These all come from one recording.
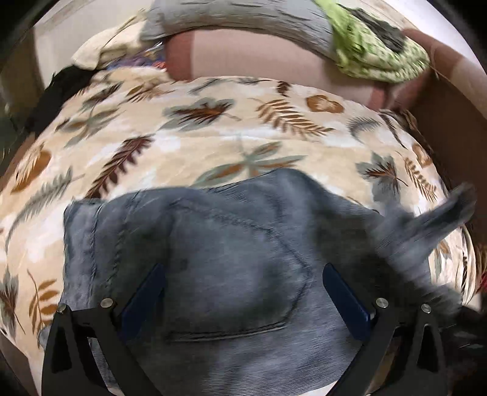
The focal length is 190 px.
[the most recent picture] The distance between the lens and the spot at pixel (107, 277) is 0.11 m.
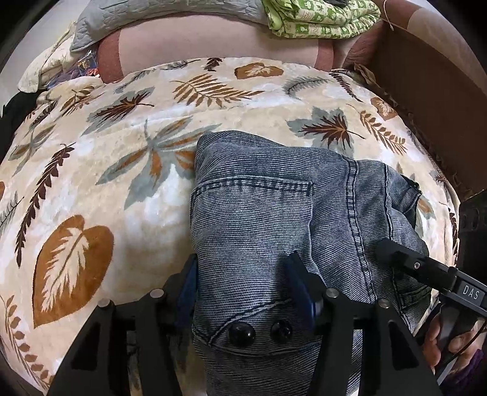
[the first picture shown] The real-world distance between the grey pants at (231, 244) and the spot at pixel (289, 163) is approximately 0.17 m.
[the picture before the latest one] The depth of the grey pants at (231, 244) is 0.16 m.
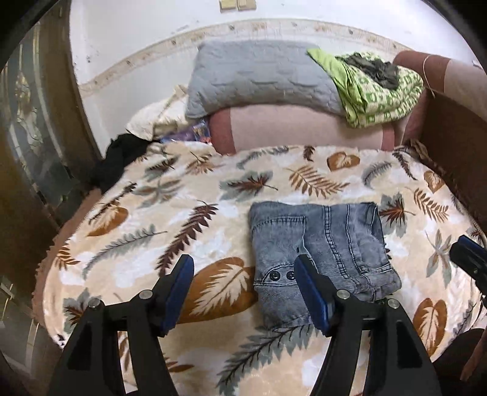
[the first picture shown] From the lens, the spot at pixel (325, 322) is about 0.14 m away.
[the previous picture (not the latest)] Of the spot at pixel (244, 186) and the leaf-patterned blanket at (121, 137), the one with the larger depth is the leaf-patterned blanket at (121, 137).
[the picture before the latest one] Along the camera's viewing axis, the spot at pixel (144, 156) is 0.20 m out.
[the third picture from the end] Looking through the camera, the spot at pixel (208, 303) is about 0.12 m away.
